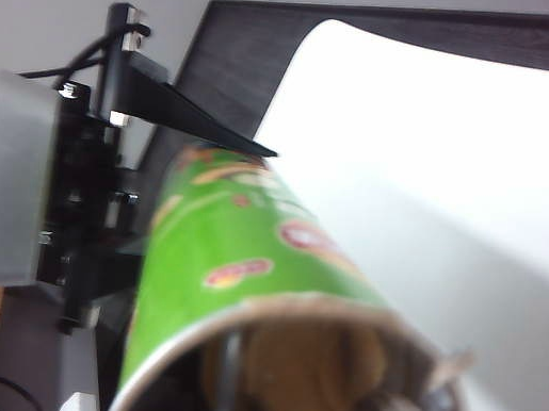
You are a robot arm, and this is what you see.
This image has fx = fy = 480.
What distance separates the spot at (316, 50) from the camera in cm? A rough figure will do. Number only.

54

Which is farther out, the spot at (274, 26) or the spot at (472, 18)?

spot at (274, 26)

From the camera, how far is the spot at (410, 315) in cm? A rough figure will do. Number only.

32

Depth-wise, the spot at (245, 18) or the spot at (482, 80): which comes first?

spot at (482, 80)

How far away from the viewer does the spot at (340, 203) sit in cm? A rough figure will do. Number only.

41

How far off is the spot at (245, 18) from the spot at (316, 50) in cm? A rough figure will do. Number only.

226

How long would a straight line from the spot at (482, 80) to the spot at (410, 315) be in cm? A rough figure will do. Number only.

17

